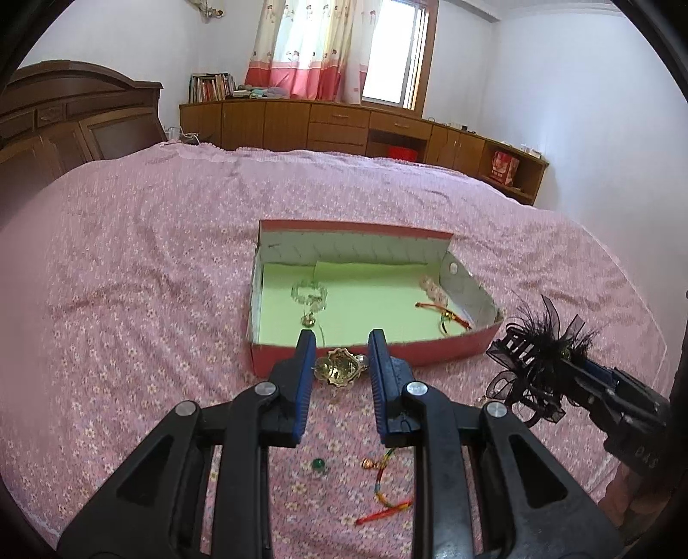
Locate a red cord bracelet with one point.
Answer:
(451, 316)

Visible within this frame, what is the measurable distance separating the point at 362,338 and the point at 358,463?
0.137m

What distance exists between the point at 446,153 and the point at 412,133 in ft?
1.233

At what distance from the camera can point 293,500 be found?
0.143 metres

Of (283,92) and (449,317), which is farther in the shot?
(283,92)

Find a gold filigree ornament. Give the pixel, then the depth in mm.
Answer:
(338, 370), 115 mm

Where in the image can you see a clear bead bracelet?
[308, 295]

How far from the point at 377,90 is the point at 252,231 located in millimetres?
2551

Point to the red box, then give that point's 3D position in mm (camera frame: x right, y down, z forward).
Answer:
(430, 351), at (88, 74, 239)

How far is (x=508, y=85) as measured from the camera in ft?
5.831

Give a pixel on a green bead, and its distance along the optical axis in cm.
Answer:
[317, 463], 17.0 cm

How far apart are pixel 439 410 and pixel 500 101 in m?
3.144

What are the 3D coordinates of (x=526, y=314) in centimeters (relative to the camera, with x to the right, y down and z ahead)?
(29.0, 6.2, 33.3)

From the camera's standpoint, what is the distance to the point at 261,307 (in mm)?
301

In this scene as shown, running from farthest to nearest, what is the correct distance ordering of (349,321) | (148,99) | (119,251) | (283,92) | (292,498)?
(283,92) → (148,99) → (119,251) → (349,321) → (292,498)

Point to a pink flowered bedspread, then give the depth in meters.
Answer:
(151,280), 0.300 meters

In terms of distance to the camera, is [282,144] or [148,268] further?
[282,144]

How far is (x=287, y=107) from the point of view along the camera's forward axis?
180.7 centimetres

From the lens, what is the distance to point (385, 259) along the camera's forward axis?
0.372m

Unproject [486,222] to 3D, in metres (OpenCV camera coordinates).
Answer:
(0.362, -0.130, 0.572)

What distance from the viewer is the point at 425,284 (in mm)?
372

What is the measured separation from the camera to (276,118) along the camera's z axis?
184.2cm

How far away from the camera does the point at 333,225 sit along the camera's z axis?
1.064 ft
